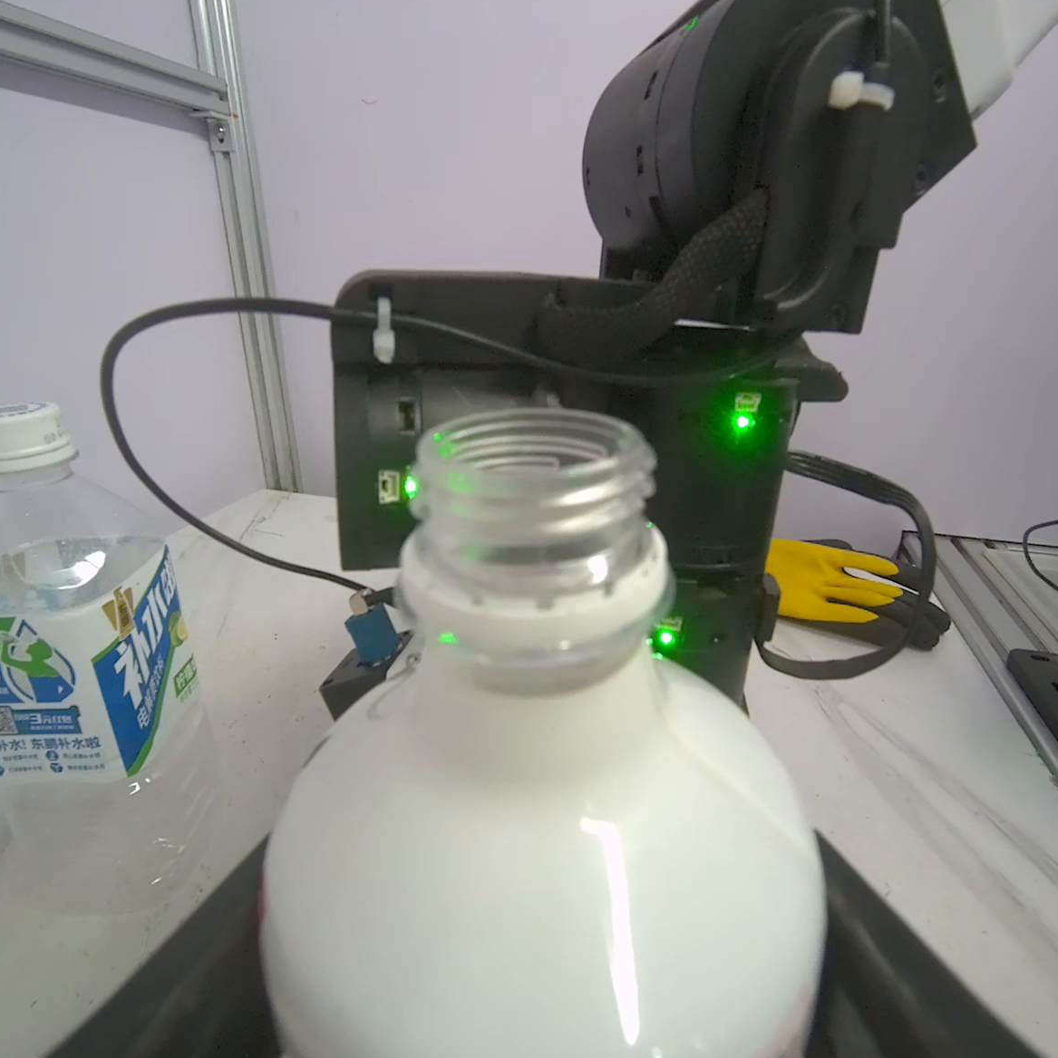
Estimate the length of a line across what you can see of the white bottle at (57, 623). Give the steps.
Real size ≈ 20.6 cm
Edges: (3, 405), (128, 910)
Size in pixels = √((128 - 3)² + (910 - 405)²) = 520 px
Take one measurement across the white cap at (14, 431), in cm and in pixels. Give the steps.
Real size ≈ 2.2 cm
Edges: (10, 405), (21, 471)
Size in pixels = √((21 - 10)² + (471 - 405)²) = 67 px
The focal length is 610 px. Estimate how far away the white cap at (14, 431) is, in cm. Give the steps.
Distance = focal length · real size / size in pixels = 610 · 2.2 / 67 = 20.0 cm
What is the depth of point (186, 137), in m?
0.62
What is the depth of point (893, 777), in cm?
33.7
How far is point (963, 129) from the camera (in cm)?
14.4
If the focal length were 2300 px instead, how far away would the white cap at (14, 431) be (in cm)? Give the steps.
Distance = focal length · real size / size in pixels = 2300 · 2.2 / 67 = 75.5 cm
